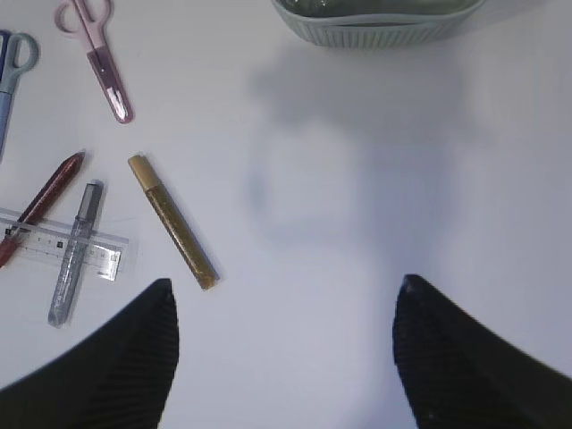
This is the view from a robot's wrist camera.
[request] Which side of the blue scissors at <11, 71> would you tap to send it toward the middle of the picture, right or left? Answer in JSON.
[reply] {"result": "left"}
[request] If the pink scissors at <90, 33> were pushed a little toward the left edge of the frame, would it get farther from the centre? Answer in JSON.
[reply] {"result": "yes"}
